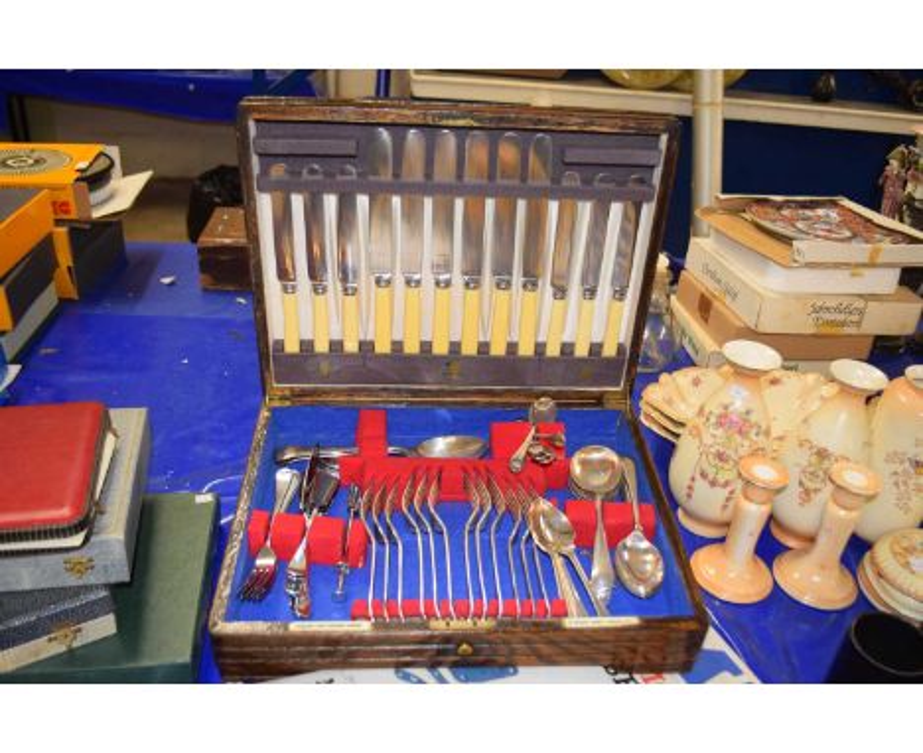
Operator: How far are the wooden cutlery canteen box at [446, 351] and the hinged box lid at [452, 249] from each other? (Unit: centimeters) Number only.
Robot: 11
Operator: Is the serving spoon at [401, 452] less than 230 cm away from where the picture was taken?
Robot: Yes
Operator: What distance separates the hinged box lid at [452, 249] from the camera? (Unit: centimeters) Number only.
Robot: 118
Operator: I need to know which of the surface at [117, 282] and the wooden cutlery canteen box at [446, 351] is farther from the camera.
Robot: surface at [117, 282]
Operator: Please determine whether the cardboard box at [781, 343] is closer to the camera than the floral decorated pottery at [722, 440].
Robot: No
